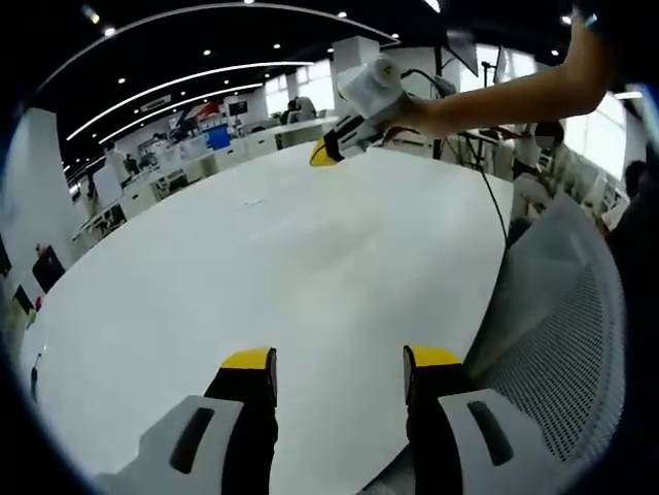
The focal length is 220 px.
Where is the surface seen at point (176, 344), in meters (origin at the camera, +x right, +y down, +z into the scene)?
(-0.229, 0.138, 0.229)

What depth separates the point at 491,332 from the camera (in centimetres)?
21.4

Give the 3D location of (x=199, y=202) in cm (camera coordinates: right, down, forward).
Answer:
(-49.7, -16.8, 67.0)

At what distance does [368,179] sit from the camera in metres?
0.634

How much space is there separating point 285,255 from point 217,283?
0.130 m

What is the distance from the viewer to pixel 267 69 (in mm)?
4428

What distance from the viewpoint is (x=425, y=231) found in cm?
39.1

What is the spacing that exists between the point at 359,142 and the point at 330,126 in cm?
315.0

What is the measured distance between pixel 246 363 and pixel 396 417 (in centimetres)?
16.3

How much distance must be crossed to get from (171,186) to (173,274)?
3870mm

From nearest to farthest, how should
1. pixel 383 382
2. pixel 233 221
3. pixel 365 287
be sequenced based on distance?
pixel 383 382, pixel 365 287, pixel 233 221

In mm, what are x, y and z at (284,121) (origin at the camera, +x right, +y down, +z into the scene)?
(-991, -2465, 3627)

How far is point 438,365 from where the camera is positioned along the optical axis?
7.8cm

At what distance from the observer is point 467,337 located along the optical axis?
0.211 metres

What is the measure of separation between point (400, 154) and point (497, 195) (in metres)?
0.504

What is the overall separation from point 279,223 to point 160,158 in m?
2.144

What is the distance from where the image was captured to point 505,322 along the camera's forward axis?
206 mm

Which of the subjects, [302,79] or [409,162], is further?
[302,79]

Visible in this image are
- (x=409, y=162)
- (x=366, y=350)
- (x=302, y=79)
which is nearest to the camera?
(x=366, y=350)

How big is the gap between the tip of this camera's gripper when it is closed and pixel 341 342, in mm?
124

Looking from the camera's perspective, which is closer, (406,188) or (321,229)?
(321,229)

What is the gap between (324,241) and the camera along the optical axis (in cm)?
39.4

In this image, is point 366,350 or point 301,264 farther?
point 301,264

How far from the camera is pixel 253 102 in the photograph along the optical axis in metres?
4.956

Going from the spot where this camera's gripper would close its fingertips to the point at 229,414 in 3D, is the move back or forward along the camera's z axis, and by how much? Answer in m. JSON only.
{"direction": "back", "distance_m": 0.075}

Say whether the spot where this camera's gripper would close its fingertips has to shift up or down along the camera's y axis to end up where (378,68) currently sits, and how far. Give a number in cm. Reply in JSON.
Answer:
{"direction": "up", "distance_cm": 23.8}

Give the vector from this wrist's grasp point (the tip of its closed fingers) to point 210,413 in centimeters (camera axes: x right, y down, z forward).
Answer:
(-4.0, 0.5, -7.6)
